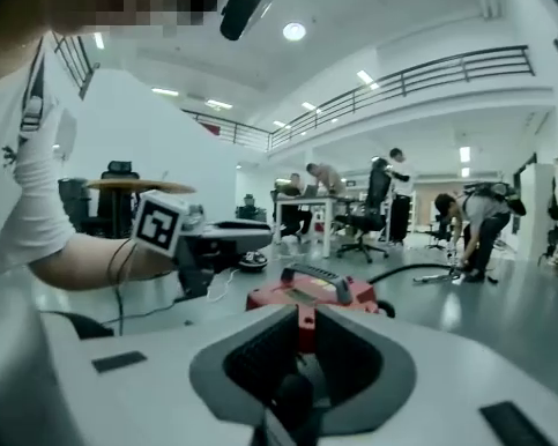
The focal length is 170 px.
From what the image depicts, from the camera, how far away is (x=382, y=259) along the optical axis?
6.348 feet

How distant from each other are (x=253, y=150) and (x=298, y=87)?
3.032 metres

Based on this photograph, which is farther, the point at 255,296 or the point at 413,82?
the point at 413,82

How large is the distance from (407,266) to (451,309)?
0.847m

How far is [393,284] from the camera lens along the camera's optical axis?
3.943 feet

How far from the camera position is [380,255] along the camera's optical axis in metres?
2.091

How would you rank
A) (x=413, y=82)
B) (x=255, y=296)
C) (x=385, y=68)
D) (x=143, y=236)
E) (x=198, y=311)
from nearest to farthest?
(x=143, y=236), (x=255, y=296), (x=198, y=311), (x=413, y=82), (x=385, y=68)

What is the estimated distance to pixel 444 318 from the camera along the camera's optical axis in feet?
2.178

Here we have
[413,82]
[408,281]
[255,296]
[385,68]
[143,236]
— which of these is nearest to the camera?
[143,236]

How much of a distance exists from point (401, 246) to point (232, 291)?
281.7 centimetres

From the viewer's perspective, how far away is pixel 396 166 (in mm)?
2518

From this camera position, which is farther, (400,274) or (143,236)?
(400,274)

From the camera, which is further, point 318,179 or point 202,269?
point 318,179

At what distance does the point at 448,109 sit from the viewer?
1776mm

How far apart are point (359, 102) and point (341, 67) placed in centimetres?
197.7

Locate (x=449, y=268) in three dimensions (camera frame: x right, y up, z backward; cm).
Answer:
(180.1, -51.6, -130.9)

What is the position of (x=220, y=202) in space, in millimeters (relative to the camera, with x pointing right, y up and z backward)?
(-1568, 527, -4572)

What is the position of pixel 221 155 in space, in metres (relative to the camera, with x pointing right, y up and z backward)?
(-1.591, 1.803, -4.497)

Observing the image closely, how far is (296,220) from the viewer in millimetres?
3192

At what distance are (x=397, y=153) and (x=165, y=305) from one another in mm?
3593

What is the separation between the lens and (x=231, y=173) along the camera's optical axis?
476.4 cm

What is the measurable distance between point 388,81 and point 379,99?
0.531 meters

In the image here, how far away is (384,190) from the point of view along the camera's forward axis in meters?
1.862
